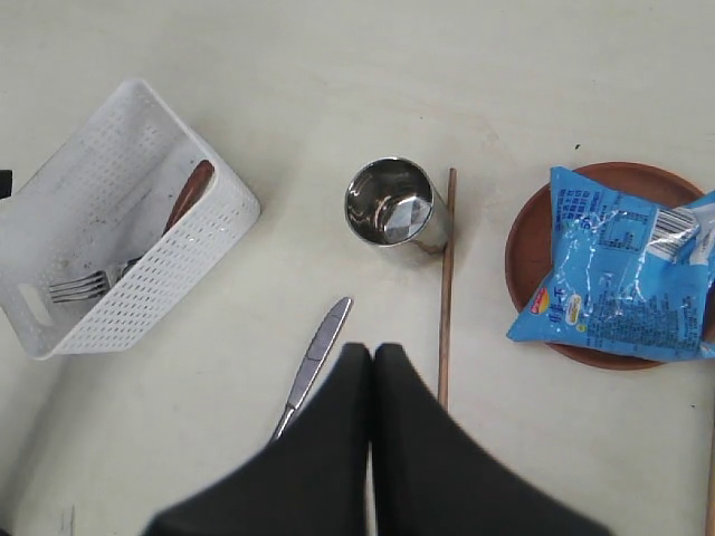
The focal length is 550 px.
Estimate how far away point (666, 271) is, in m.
0.35
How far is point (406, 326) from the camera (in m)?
0.45
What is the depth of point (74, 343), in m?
0.44
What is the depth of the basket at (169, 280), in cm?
47.6
